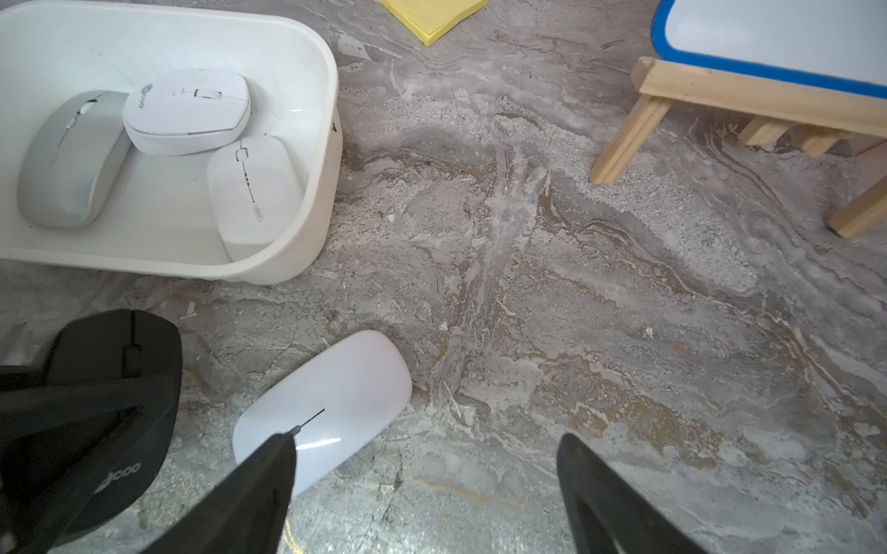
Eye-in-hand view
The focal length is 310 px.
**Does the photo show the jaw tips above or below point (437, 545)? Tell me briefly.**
The jaw tips appear above point (437, 545) in the photo.

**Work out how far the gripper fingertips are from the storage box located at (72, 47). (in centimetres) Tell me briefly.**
36cm in a straight line.

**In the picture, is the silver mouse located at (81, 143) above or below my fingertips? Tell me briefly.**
The silver mouse located at (81, 143) appears above the fingertips in the picture.

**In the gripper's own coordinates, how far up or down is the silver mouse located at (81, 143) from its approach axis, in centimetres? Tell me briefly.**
Estimate: 7cm up.

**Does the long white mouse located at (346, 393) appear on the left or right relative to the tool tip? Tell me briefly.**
From what I can see, left.

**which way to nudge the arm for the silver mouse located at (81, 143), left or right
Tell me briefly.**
Should be left.

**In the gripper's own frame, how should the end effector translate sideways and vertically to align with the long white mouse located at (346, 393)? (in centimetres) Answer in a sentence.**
Move the gripper 5cm left and 6cm down.

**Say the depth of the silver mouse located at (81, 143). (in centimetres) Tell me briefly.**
Close to 23cm.

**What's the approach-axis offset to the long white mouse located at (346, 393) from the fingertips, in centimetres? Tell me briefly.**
7cm.

